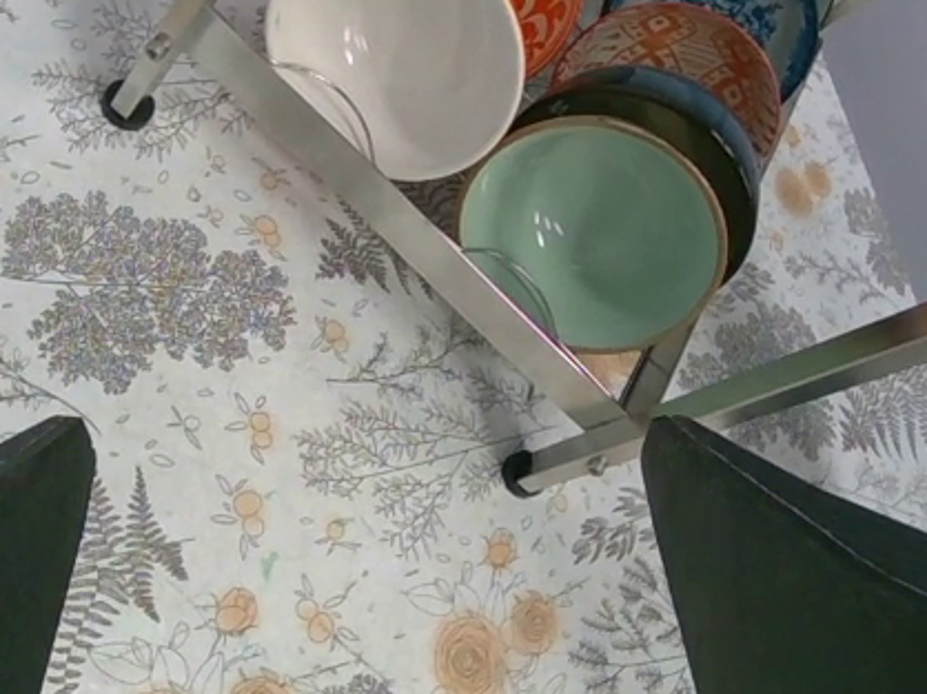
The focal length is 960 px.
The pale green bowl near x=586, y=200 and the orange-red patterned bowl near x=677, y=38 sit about 89 millimetres from each other.
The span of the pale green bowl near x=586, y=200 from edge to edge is 116 millimetres.
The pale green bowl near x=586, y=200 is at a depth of 435 millimetres.
